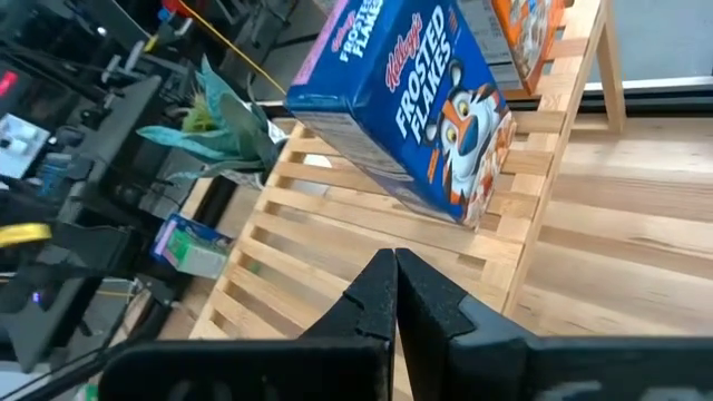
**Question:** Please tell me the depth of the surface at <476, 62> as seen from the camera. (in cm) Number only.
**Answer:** 17.3

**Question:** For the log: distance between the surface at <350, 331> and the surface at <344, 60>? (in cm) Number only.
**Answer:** 10.3

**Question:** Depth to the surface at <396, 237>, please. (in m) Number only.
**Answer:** 0.242

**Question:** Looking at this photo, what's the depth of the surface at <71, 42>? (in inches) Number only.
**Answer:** 125.0

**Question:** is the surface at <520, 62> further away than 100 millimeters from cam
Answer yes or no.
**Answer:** yes

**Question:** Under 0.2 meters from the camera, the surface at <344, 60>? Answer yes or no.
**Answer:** yes

